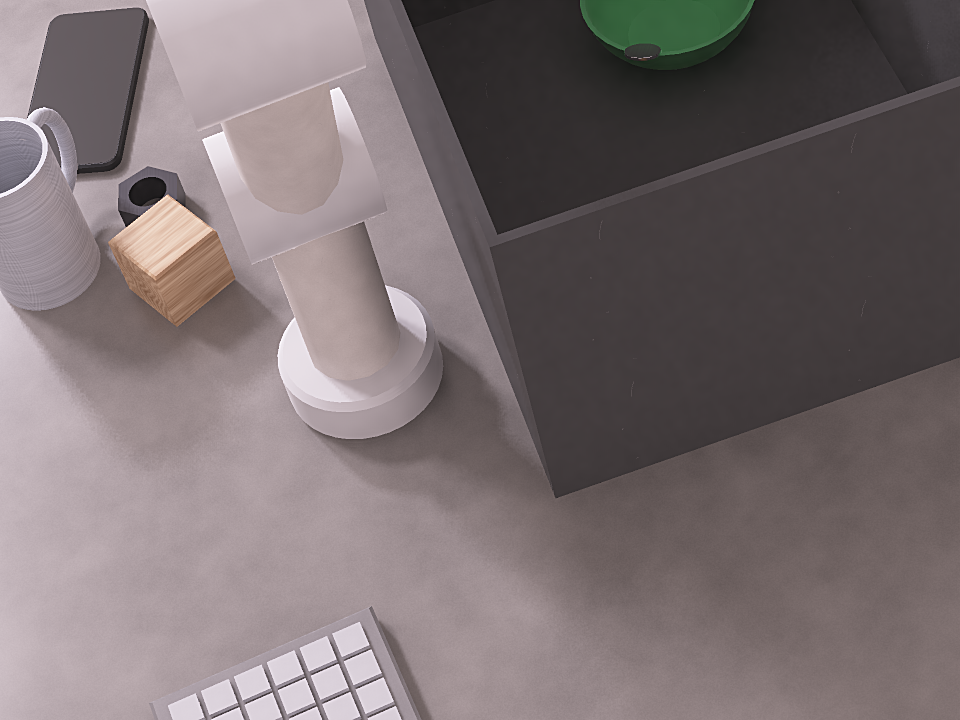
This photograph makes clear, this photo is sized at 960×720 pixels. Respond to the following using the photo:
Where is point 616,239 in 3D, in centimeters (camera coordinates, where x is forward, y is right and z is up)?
(110.3, 6.7, 5.9)

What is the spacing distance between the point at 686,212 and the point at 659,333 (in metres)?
0.088

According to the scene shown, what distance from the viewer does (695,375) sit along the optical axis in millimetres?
1204

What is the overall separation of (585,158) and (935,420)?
11.48 inches

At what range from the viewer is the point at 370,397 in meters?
1.273

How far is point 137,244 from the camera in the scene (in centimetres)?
135.8

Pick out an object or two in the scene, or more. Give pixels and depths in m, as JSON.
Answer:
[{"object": "mug", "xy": [41, 216], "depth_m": 1.348}, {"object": "phone", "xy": [92, 81], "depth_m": 1.510}]

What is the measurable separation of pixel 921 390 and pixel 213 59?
508 mm

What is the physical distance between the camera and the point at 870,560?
119.4cm

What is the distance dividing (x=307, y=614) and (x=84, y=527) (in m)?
0.154

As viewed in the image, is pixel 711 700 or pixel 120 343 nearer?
pixel 711 700

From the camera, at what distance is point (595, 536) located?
123.3cm

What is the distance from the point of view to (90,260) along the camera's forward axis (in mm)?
1404

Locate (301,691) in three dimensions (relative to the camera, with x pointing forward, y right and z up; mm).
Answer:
(1186, -94, -175)

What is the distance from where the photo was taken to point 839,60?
1.411m

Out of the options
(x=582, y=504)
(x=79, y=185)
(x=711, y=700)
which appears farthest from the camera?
(x=79, y=185)

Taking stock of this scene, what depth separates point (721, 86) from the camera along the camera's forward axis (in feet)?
4.644

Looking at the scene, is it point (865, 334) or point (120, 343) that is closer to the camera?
point (865, 334)
